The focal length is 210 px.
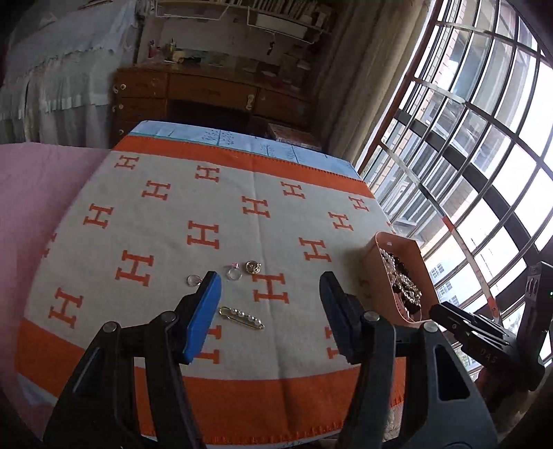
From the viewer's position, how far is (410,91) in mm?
722

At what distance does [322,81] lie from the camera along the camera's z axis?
42.64 inches

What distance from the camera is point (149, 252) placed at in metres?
0.241

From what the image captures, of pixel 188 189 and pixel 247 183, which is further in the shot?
pixel 247 183

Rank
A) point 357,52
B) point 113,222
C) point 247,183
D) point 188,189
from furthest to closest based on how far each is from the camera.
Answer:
1. point 357,52
2. point 247,183
3. point 188,189
4. point 113,222

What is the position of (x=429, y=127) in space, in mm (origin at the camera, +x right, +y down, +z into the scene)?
(645, -359, 625)

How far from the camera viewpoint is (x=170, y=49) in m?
1.026

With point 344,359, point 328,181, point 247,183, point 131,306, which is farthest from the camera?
point 328,181

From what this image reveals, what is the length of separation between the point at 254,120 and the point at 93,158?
34.72 inches

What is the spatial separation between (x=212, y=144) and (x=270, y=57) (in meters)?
1.295

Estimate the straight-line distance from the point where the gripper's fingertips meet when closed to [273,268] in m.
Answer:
0.160

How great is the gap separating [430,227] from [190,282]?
789 mm

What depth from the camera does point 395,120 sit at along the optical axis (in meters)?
0.835

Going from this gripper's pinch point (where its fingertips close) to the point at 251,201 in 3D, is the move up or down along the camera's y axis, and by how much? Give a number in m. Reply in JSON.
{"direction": "up", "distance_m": 0.061}

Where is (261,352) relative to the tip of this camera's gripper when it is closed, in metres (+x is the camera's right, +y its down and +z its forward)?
(-0.011, 0.114, 0.068)

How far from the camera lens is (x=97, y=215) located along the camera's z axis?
0.802 ft

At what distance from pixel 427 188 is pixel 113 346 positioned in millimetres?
905

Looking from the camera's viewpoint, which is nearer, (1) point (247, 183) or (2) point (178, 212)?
(2) point (178, 212)

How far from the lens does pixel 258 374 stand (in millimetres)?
179

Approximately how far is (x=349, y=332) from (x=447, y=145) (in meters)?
0.847

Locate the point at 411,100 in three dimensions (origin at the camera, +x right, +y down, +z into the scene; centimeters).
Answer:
(67.2, -55.6, 73.5)

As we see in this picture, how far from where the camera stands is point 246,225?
0.328 m

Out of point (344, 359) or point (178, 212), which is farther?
point (178, 212)

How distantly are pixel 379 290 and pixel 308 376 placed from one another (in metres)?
0.168

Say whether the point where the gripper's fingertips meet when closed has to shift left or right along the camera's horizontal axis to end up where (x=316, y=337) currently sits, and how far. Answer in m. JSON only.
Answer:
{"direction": "right", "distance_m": 0.057}

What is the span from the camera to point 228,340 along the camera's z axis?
7.85 inches

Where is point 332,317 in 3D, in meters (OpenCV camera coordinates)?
(0.030, 0.049, 0.091)
